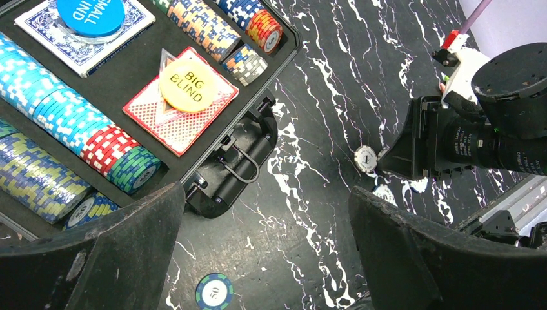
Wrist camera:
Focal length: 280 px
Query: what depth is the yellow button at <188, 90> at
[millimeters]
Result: About 250 millimeters.
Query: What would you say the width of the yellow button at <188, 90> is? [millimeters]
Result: About 50 millimeters.
